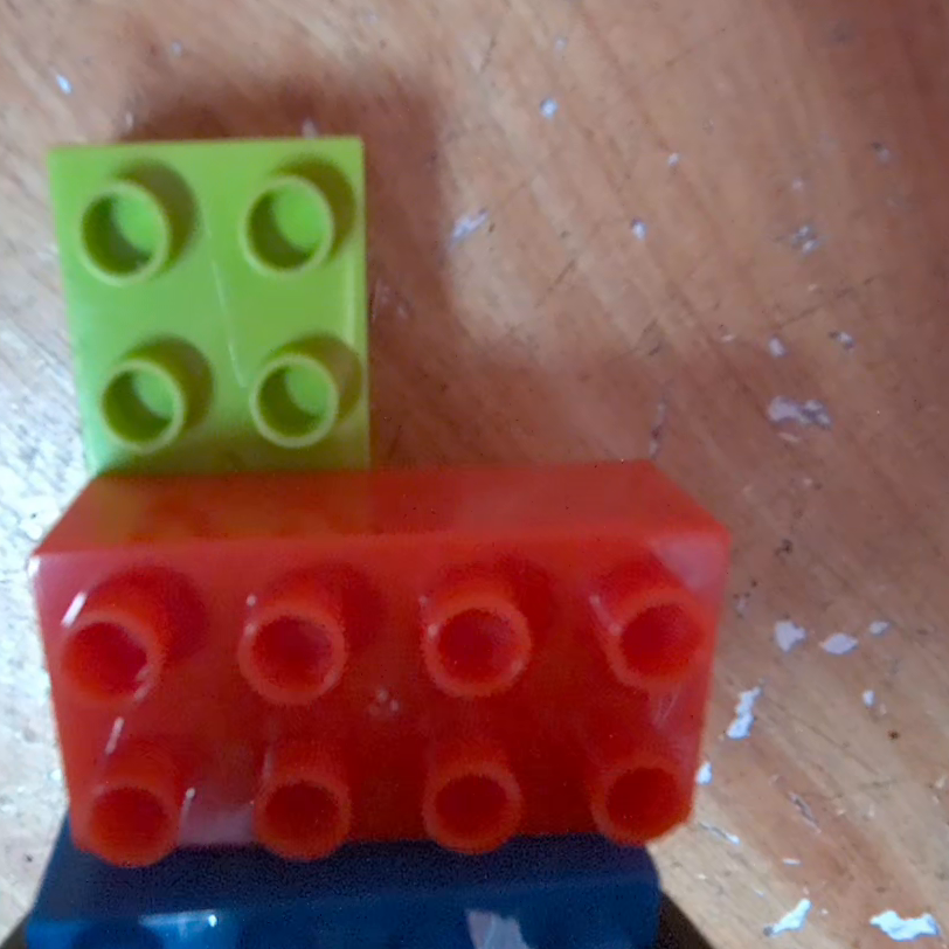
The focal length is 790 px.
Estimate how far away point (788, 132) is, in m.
0.096
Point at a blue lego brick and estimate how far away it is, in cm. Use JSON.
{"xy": [454, 940], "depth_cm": 7.7}
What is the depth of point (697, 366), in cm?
10.5
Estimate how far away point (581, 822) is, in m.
0.081
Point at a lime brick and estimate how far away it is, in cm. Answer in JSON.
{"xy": [212, 234], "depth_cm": 8.1}
